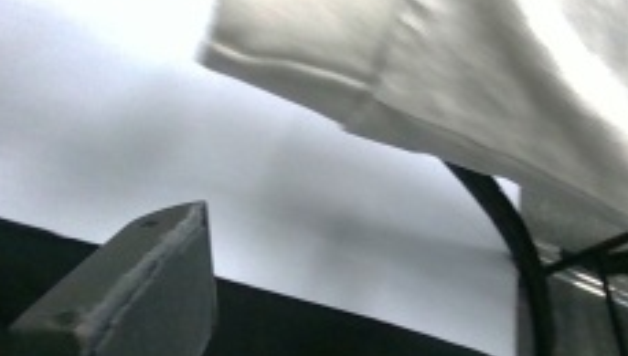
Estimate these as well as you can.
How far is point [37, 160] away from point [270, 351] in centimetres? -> 10.3 centimetres.
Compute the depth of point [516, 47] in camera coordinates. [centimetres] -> 14.9 centimetres.
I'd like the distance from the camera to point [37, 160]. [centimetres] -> 21.2 centimetres.
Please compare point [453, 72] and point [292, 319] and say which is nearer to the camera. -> Point [453, 72].
